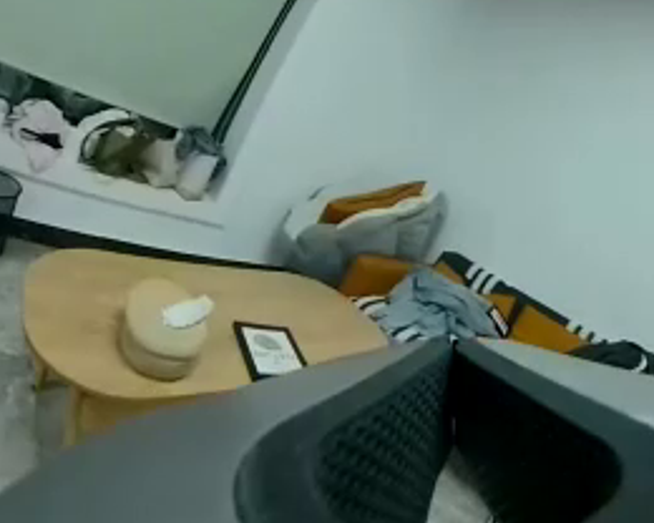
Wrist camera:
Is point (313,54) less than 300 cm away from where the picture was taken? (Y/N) Y
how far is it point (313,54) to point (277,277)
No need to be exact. ~111 cm
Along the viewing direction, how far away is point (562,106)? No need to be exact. 157 cm from the camera.
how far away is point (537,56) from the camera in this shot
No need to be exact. Looks like 166 cm.
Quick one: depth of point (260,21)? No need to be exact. Approximately 171 cm.
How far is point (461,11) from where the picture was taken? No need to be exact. It's roughly 196 cm from the lens.
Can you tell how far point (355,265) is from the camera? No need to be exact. Maybe 169 cm.
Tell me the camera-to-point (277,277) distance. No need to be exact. 134 cm from the camera.
